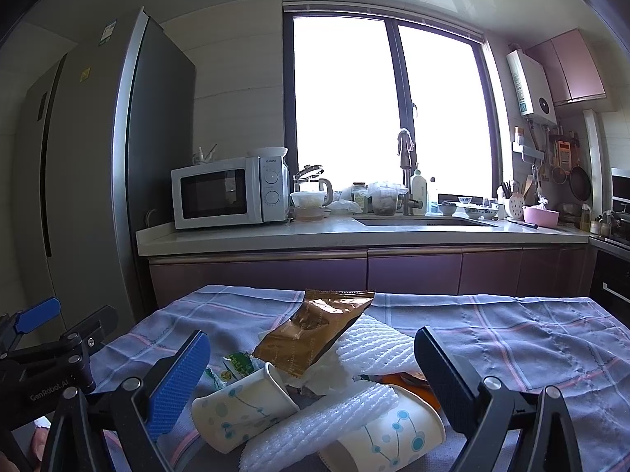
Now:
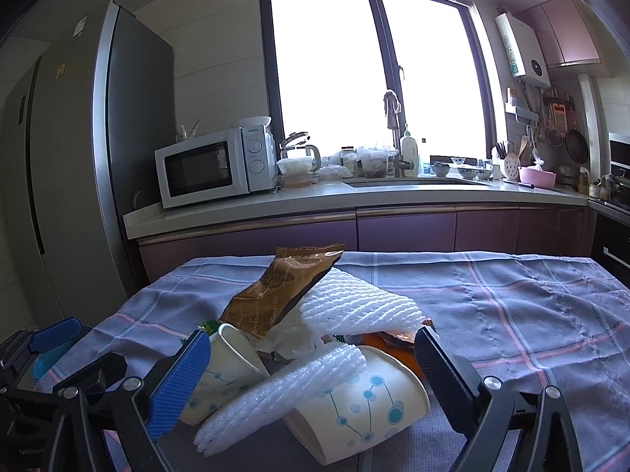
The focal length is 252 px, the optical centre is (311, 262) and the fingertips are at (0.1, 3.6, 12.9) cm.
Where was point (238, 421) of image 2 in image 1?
[286, 451]
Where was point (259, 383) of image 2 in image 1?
[293, 416]
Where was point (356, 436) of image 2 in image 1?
[386, 461]
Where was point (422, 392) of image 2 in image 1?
[439, 423]
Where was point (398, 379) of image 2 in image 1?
[420, 413]
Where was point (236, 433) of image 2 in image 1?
[283, 462]
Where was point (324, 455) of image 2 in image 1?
out of view
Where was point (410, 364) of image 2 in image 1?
[429, 399]
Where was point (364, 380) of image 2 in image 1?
[392, 415]
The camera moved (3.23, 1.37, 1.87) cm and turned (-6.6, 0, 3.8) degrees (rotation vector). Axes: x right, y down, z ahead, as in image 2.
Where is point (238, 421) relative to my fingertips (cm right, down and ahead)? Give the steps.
In image 1: (286, 451)
Lens distortion: too large to triangulate
Depth by eye ≈ 11.6 cm
Right of the camera ≈ -4.1 cm
Down from the camera ≈ 8.8 cm
From the fingertips = (right, down, depth) - fingertips = (-4.1, 8.8, 11.6) - (0.1, 3.6, 12.9) = (-4.2, 5.2, -1.3) cm
Is that point where the fingertips would close? no
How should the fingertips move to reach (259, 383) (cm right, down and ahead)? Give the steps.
In image 1: (293, 416)
Lens distortion: too large to triangulate
Depth by eye ≈ 14.4 cm
Right of the camera ≈ -3.2 cm
Down from the camera ≈ 7.6 cm
From the fingertips = (right, down, depth) - fingertips = (-3.2, 7.6, 14.4) - (0.1, 3.6, 12.9) = (-3.3, 4.0, 1.5) cm
Is that point where the fingertips would close? no
